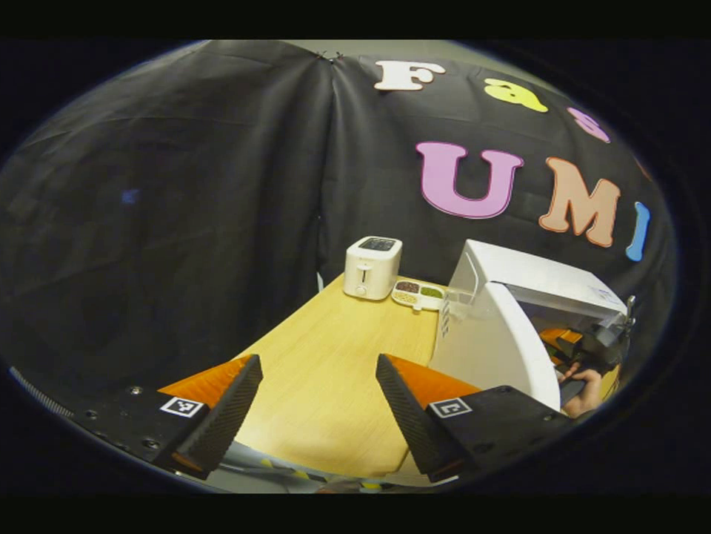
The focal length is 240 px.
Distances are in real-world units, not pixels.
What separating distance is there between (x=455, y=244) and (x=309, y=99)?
0.68 m

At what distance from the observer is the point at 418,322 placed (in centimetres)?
53.7

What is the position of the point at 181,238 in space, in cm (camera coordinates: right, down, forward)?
(-36.9, -7.3, 40.2)

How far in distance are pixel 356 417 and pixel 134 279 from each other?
0.51m

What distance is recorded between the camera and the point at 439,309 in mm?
574

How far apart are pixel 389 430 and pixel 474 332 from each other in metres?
0.20

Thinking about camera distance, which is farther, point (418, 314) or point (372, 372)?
point (418, 314)

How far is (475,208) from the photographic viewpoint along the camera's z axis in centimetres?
61.8

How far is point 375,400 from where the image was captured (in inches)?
12.40

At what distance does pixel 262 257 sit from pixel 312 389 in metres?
0.44

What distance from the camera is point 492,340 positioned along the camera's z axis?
21.9 cm

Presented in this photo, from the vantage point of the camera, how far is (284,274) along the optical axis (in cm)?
71.9

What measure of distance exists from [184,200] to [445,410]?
55.0 cm

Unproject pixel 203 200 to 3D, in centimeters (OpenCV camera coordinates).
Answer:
(-32.8, -17.0, 42.2)

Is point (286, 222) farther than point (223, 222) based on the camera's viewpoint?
Yes

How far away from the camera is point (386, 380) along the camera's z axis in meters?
0.12

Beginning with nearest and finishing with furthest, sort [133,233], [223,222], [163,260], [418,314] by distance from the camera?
[133,233]
[163,260]
[223,222]
[418,314]

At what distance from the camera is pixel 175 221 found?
381mm

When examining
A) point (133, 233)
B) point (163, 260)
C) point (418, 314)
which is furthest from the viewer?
point (418, 314)

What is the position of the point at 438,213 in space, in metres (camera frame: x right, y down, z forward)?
(0.257, -0.183, 0.671)

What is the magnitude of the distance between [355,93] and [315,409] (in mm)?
951

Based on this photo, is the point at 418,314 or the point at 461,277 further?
the point at 418,314

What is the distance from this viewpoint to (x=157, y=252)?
0.36m
